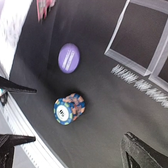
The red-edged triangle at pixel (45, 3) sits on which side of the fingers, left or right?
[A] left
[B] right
[A] left
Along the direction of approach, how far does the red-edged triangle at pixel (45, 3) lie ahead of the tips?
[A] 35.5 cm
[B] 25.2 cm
[B] 25.2 cm
